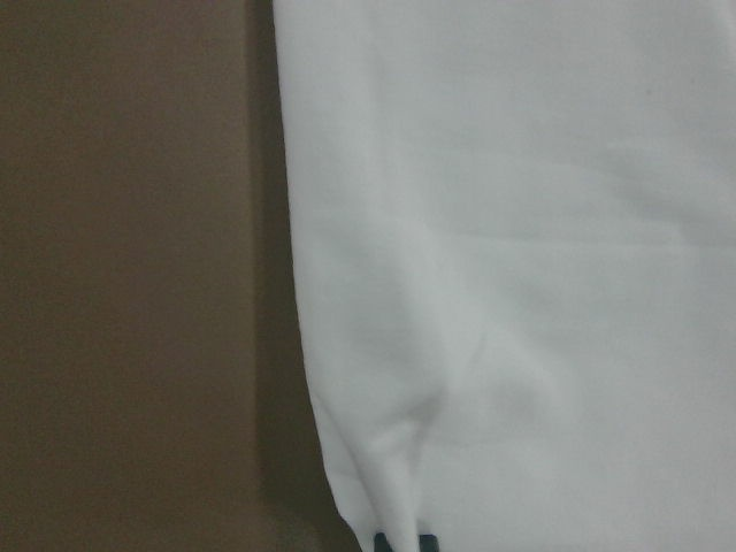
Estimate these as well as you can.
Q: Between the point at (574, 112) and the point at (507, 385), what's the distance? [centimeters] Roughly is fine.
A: A straight line from the point at (574, 112) to the point at (507, 385) would be 10 cm long.
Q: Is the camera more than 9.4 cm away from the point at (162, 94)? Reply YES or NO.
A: YES.
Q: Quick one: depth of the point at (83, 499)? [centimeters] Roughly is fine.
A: The point at (83, 499) sits 15 cm from the camera.
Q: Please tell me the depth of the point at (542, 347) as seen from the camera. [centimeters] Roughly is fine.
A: In camera coordinates, the point at (542, 347) has a depth of 18 cm.
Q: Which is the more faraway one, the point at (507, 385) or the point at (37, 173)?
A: Between the point at (507, 385) and the point at (37, 173), the one lying at greater depth is the point at (507, 385).
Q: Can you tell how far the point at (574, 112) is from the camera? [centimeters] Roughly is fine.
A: The distance between the camera and the point at (574, 112) comes out to 19 cm.
